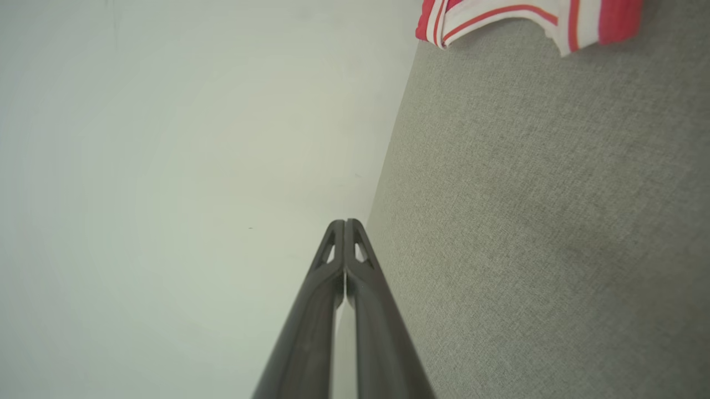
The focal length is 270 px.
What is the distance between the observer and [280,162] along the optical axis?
0.506 m

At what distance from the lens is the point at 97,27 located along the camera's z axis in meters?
0.372

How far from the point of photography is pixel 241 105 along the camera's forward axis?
1.519 ft

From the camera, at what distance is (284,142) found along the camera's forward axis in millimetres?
493

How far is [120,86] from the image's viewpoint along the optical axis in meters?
0.400

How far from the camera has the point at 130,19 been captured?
1.223 feet

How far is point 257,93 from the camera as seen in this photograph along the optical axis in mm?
459

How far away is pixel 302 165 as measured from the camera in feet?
1.694

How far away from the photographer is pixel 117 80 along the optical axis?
39.7cm
